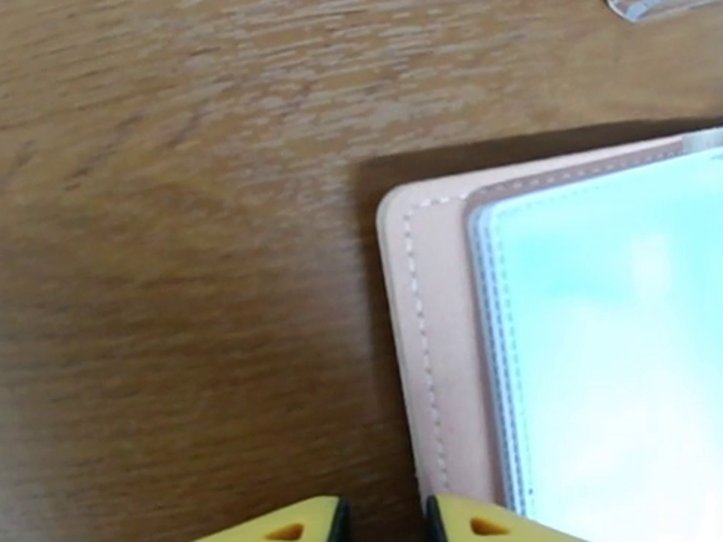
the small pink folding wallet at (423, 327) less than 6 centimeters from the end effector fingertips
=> yes
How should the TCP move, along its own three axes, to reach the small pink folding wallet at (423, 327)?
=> 0.2 centimeters right / 2.8 centimeters up / 1.2 centimeters forward
